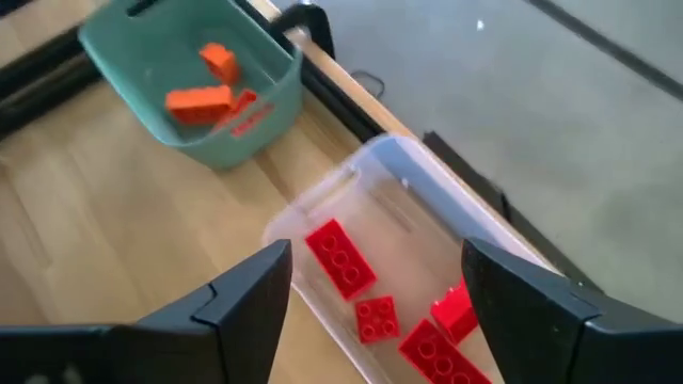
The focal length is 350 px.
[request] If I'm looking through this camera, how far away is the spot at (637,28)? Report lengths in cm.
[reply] Close to 142.0 cm.
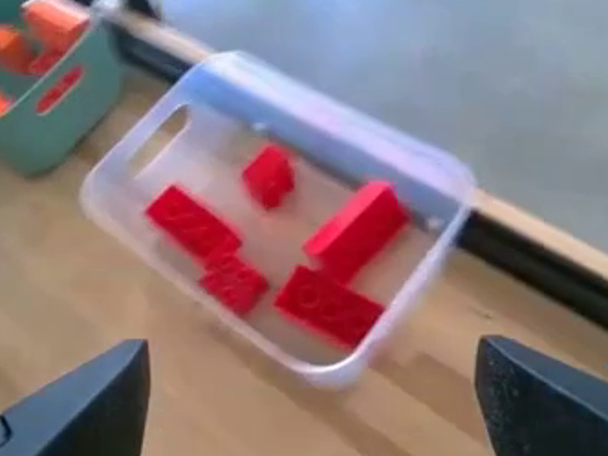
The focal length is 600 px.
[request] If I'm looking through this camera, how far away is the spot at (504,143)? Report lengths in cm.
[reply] Close to 140.3 cm.
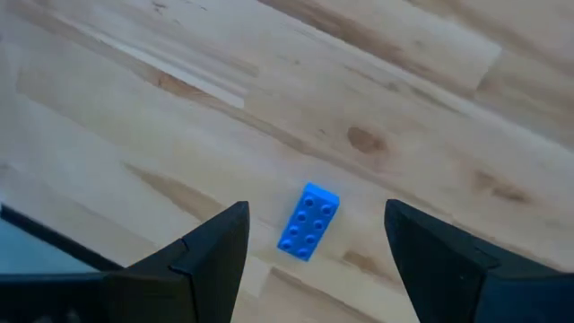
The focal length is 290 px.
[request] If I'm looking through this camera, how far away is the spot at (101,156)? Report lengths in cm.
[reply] Close to 29.6 cm.
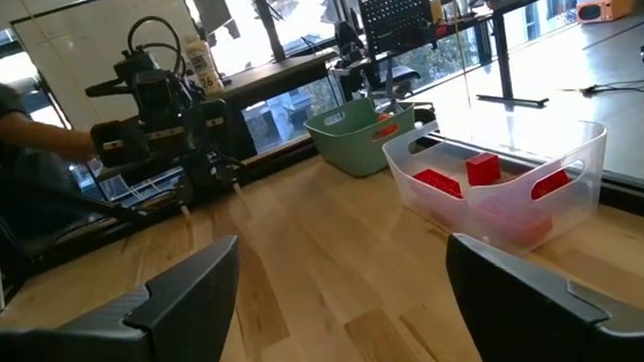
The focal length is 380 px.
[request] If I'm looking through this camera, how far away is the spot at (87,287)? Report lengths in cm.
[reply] Close to 55.4 cm.
